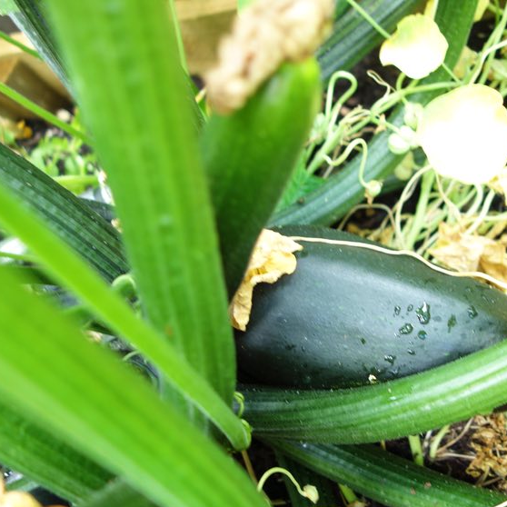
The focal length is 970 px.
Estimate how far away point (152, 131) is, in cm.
36.6
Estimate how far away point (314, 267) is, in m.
0.586
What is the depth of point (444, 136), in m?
0.557
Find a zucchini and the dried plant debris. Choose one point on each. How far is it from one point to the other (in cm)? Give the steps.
Zucchini: at (395, 342), depth ≈ 56.8 cm
Dried plant debris: at (263, 272), depth ≈ 57.8 cm
Gap in the image plane ≈ 8.9 cm
Depth gap = 57.8 − 56.8 = 1.0 cm
Distance = √(gap in the image plane² + depth gap²) = √(8.9² + 1.0²) = 9.0 cm
